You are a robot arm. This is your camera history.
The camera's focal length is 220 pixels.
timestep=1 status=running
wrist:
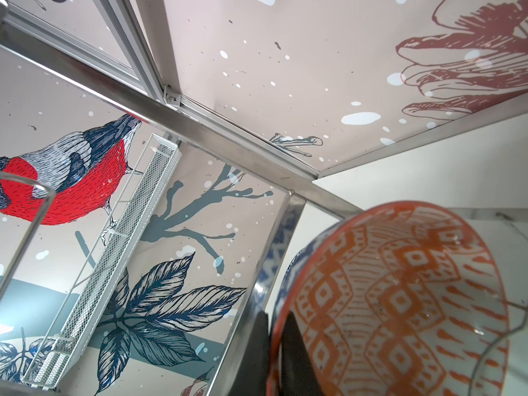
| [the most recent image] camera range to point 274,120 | 0.460 metres |
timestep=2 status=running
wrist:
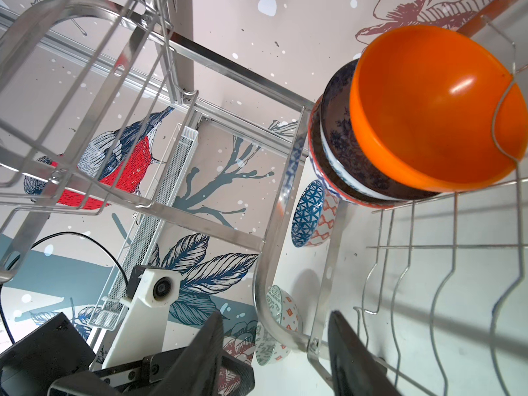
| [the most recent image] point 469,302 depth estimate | 0.166 metres |
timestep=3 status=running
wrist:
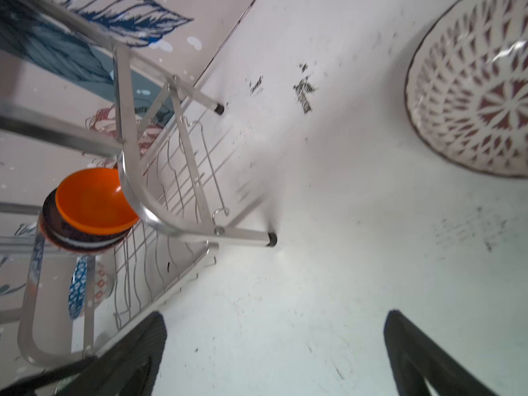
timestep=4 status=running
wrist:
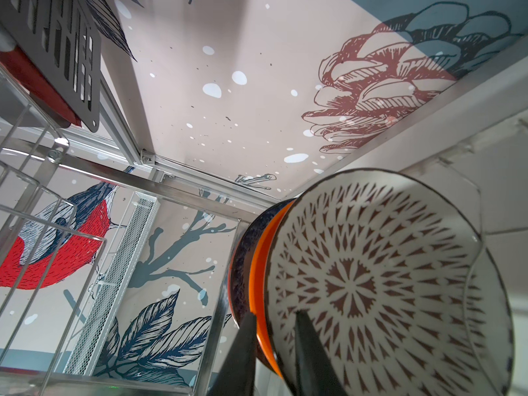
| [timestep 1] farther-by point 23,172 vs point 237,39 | 0.191 metres |
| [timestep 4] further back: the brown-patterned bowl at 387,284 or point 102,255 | point 102,255 |
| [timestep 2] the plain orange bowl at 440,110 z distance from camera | 0.156 metres |
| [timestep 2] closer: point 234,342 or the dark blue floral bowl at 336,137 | the dark blue floral bowl at 336,137 |
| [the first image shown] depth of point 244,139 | 0.565 metres |
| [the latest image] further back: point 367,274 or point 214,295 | point 214,295 |
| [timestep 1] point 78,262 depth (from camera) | 0.515 metres |
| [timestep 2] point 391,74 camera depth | 0.156 metres |
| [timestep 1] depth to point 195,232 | 0.564 metres |
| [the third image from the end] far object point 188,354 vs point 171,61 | point 171,61 |
